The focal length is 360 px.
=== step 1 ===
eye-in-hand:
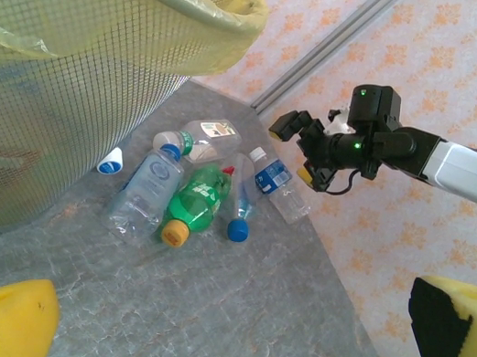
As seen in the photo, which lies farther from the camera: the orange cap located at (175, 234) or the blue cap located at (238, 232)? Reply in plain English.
The more distant is the blue cap.
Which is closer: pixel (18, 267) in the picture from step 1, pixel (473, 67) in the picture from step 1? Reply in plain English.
Pixel (18, 267) in the picture from step 1.
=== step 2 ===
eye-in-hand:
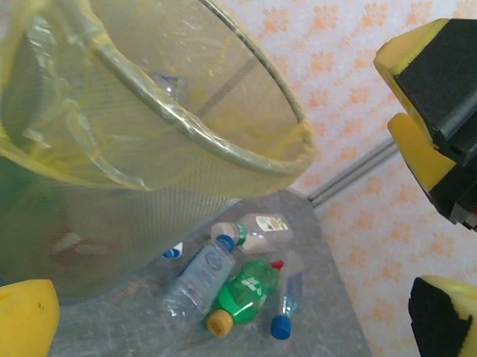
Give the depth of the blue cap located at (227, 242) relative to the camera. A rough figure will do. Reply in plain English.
Maybe 57 centimetres.
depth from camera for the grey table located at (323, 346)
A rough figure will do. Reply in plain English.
I'd estimate 66 centimetres.
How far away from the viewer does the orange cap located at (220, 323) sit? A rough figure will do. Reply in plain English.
46 centimetres or so.
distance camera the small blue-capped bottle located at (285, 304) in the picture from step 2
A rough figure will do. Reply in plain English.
Around 58 centimetres.
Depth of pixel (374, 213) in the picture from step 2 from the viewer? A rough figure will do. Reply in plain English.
It's about 93 centimetres away.
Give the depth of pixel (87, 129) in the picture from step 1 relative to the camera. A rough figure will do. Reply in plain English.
About 23 centimetres from the camera.
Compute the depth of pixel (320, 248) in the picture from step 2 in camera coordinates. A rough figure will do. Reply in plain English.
About 87 centimetres.
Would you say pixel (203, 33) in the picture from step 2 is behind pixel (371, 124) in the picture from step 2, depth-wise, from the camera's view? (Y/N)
N
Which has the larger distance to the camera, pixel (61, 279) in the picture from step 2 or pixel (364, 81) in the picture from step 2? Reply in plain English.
Pixel (364, 81) in the picture from step 2 is further away.
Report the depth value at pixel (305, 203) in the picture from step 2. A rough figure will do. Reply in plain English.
Roughly 97 centimetres.
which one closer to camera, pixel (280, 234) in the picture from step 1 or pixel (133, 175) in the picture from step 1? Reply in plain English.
Pixel (133, 175) in the picture from step 1 is nearer the lens.
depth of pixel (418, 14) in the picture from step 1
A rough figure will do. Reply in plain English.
Around 78 centimetres.
